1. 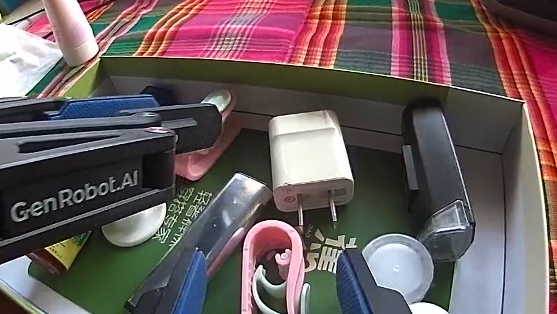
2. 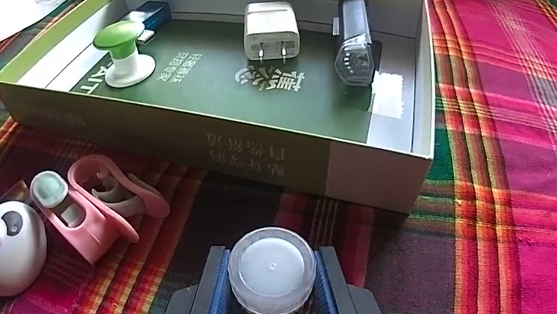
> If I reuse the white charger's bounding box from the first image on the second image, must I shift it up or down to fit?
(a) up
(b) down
a
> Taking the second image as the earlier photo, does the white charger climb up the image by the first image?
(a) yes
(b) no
b
